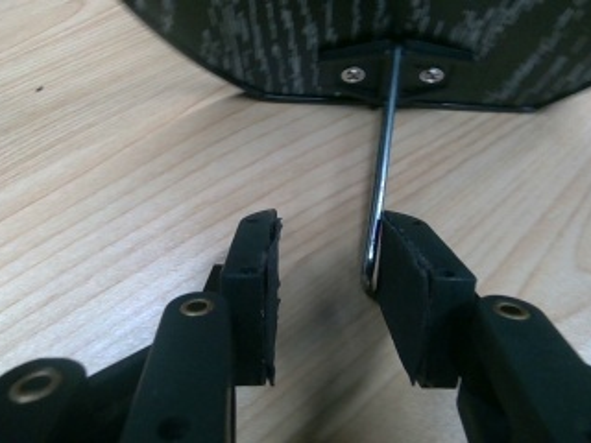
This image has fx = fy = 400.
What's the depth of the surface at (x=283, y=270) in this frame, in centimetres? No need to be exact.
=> 11 cm.
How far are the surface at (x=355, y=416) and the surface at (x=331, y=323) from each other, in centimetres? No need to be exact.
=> 2 cm.
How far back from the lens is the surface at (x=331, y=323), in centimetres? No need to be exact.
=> 11 cm.
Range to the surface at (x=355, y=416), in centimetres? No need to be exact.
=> 9 cm.
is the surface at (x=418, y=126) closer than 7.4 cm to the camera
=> No.
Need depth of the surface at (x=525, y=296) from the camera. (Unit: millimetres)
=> 109 mm.
